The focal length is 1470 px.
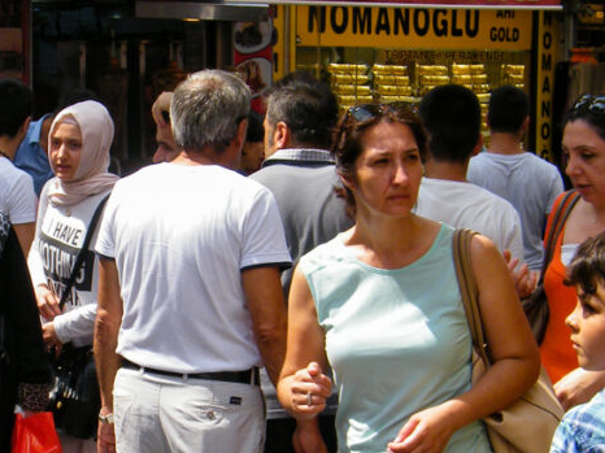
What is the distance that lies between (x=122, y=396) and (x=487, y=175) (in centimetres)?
335

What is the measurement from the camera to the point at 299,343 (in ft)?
12.9

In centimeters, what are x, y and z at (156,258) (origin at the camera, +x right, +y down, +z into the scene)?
(-42, 9, 419)

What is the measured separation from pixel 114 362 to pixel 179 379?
43 cm

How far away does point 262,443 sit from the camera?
417 centimetres

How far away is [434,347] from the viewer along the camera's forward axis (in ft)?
11.9

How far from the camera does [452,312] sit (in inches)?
145

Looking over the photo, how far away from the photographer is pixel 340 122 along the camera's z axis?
3.97m

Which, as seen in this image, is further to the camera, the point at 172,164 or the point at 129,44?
the point at 129,44

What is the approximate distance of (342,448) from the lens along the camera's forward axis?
3774 millimetres

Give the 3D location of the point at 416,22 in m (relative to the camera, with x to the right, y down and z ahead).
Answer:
(0.95, -1.71, 12.71)

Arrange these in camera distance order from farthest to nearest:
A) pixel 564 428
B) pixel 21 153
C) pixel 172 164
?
pixel 21 153, pixel 172 164, pixel 564 428

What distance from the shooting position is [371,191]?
3764 mm

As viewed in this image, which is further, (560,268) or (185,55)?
(185,55)

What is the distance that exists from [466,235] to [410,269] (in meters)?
0.16

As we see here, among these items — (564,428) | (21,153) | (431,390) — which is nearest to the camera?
(564,428)

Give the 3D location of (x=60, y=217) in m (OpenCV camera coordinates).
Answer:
(-0.94, -0.04, 5.70)

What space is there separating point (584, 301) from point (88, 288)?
9.88 feet

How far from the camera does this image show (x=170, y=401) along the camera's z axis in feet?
13.4

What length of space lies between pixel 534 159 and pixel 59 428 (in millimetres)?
2870

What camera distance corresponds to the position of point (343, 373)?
374 centimetres

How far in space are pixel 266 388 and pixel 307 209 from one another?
62cm

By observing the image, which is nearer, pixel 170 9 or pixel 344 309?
pixel 344 309
